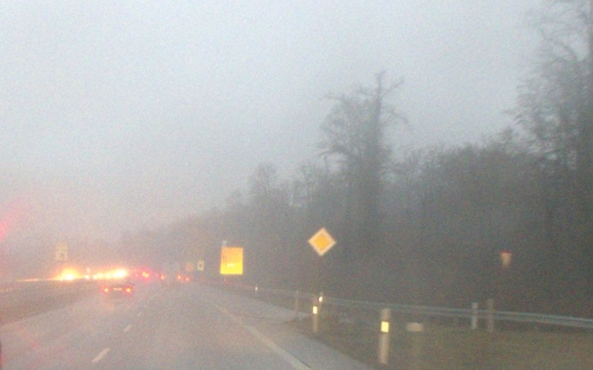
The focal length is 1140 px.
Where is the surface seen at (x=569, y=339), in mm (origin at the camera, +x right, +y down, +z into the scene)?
(2514, 1364, 10653)

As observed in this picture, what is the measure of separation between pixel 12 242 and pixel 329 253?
122ft

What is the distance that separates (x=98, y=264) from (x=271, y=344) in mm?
35476

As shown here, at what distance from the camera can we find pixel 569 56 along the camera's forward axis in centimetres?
1086

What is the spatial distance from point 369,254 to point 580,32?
896 inches

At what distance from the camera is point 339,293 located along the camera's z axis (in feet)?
109

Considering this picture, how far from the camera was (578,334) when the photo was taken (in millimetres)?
10675

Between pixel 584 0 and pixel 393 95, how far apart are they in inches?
878

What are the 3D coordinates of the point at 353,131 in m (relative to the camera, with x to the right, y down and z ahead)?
(1.60, -1.44, 33.09)

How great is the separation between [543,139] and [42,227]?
58.2 m

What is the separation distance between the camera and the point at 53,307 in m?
66.3

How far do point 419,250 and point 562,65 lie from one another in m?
22.4

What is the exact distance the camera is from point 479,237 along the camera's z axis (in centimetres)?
4266

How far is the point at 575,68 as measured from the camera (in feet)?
35.7

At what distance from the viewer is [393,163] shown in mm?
33189

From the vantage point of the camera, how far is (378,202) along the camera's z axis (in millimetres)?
33248

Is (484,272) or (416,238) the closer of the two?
(416,238)

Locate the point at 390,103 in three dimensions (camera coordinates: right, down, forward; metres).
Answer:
(2.64, -2.19, 33.19)

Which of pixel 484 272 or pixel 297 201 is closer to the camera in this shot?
pixel 297 201

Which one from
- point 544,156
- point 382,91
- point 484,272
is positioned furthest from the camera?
point 484,272

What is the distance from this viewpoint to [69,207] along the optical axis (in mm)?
66672

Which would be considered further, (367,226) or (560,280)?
(367,226)

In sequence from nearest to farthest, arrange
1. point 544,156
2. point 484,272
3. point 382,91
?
point 544,156 < point 382,91 < point 484,272
